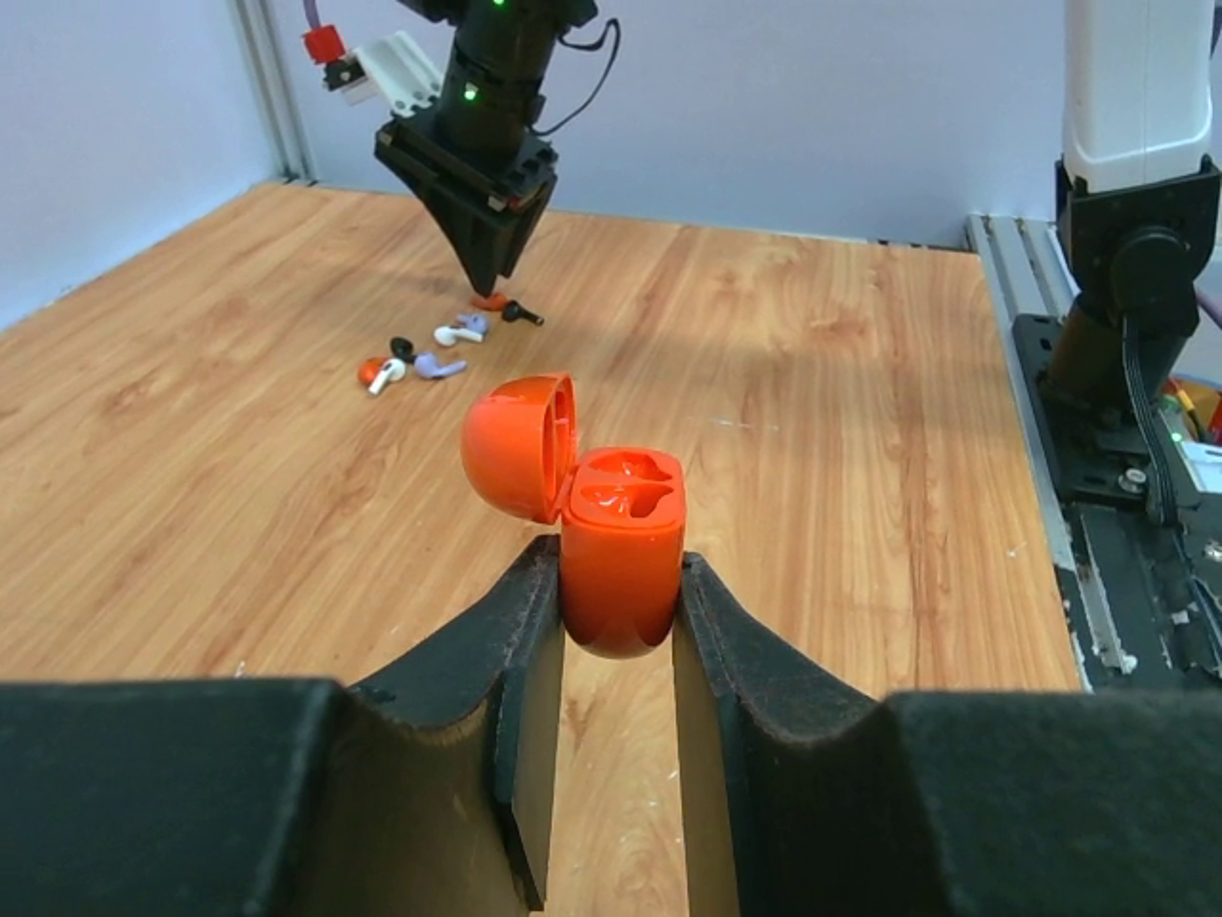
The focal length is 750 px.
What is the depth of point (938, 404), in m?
0.47
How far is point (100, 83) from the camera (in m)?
0.62
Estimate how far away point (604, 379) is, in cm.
49.3
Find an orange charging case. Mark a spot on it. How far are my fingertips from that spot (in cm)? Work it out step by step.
Where the fingertips would meet: at (619, 558), depth: about 14.9 cm
Orange charging case: at (617, 501), depth: about 12.2 cm
Ahead = object depth - fingertip depth = 12.2 - 14.9 = -2.7 cm
Right of the fingertips: about 0.0 cm
Down from the fingertips: about -1.3 cm
Distance = sqrt(ahead^2 + right^2 + down^2) = sqrt((-2.7)^2 + 0.0^2 + (-1.3)^2) = 3.0 cm
